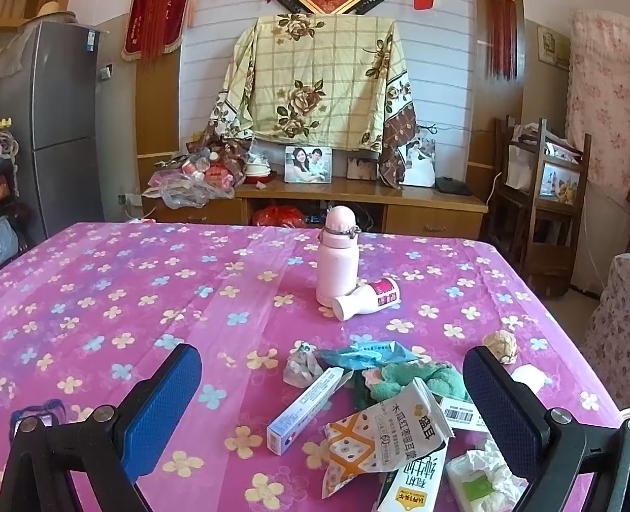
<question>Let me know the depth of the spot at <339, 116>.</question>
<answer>153 centimeters.</answer>
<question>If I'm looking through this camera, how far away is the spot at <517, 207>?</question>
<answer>134 centimeters.</answer>
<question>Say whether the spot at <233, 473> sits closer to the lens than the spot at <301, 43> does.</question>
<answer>Yes.</answer>
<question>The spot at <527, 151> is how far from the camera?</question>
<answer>127 centimeters.</answer>
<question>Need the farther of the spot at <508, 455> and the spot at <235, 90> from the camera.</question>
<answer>The spot at <235, 90>.</answer>
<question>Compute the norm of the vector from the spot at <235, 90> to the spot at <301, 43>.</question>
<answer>42 centimeters.</answer>
